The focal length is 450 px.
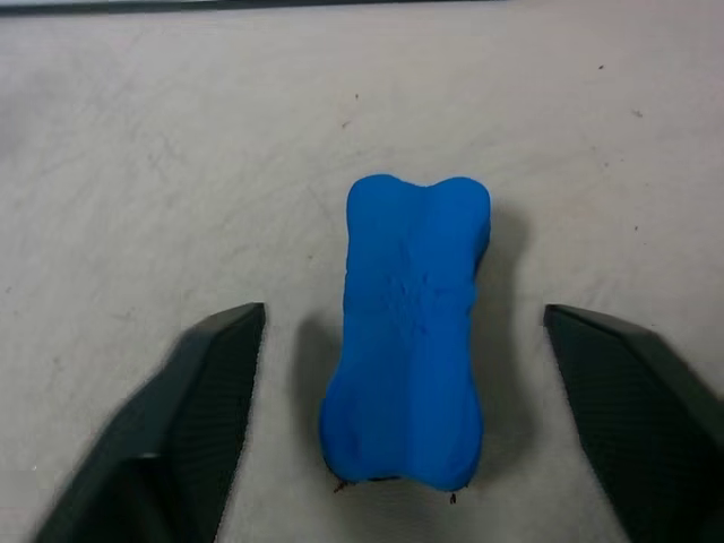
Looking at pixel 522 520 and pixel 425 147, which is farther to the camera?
pixel 425 147

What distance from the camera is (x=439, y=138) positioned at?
0.143 metres

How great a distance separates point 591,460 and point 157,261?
0.392ft

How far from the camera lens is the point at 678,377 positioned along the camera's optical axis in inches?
2.60

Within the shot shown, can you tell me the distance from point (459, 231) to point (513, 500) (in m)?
0.058

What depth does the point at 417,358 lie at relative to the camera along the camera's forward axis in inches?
3.53

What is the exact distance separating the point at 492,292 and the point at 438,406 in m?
0.044

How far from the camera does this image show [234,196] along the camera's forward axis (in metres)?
0.140

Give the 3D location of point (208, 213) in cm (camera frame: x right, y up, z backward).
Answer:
(-4.6, 1.8, -13.8)

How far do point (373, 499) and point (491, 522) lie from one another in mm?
24

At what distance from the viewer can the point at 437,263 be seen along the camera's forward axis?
0.325ft

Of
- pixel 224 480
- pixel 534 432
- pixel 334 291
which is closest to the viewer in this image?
pixel 224 480

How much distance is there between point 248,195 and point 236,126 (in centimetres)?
3.0

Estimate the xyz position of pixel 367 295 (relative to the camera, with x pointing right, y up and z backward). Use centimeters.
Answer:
(0.2, -0.5, -9.9)

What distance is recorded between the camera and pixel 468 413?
0.084 metres

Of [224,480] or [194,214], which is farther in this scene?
[194,214]

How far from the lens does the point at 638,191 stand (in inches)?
4.92

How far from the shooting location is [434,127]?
14.5 cm

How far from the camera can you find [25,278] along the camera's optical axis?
0.133 meters

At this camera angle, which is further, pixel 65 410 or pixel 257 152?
pixel 257 152

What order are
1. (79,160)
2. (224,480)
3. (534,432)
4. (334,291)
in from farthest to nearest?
(79,160)
(334,291)
(534,432)
(224,480)

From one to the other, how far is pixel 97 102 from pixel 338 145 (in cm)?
9.8

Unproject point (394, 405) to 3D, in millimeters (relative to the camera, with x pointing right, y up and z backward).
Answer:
(7, -26, -87)
